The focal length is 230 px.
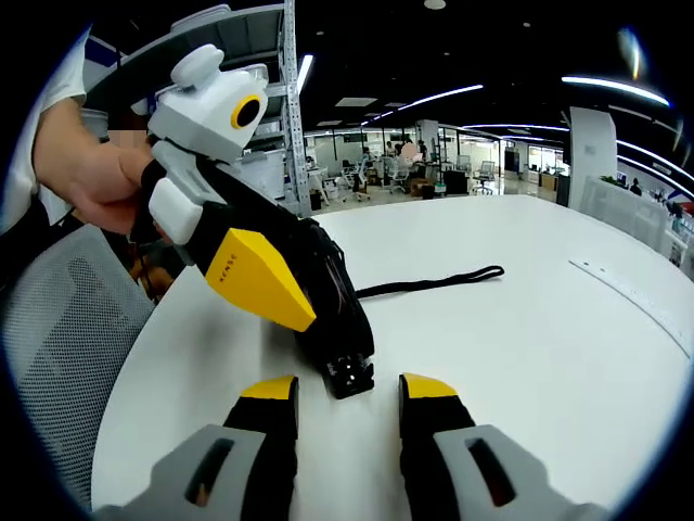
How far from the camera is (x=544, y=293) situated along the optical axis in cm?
17.8

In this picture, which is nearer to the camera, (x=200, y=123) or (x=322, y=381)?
(x=200, y=123)

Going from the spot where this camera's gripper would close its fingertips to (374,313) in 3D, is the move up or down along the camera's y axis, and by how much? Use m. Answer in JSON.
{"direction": "up", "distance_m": 0.023}

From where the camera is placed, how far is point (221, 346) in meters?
0.165

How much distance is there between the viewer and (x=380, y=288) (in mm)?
214

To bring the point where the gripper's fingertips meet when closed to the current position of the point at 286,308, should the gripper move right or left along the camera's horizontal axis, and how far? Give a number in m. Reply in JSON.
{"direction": "left", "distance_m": 0.027}

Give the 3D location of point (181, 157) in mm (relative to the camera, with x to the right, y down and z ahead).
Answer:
(-97, -63, 94)

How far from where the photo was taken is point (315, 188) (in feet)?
13.574

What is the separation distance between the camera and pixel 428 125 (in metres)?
4.856

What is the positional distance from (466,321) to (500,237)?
0.239 metres

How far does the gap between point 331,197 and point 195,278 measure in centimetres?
428.3

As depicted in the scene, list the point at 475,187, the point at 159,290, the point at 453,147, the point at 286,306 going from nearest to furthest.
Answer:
the point at 286,306, the point at 159,290, the point at 475,187, the point at 453,147

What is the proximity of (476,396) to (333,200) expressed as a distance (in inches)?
176.37

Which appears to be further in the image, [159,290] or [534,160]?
[534,160]

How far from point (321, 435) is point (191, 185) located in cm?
14.1

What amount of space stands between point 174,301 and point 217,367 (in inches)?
6.47

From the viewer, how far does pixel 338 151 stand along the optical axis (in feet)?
17.404

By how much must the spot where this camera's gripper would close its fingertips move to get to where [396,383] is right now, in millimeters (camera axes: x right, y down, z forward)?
(24, 10, 2)

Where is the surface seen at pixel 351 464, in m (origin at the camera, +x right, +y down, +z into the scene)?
(0.000, 0.097, 0.083)

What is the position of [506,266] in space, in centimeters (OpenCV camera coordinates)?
(19.4, -0.1, 23.9)

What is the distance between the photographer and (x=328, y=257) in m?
0.127

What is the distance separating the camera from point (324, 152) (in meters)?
5.293

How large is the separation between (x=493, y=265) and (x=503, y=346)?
0.458 ft

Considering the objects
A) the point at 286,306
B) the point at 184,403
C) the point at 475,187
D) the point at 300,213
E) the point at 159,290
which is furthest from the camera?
the point at 475,187

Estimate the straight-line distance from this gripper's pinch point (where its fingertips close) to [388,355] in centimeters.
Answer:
3.3

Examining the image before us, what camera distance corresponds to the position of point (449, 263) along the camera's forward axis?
0.855 ft

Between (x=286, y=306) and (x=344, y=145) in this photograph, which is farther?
(x=344, y=145)
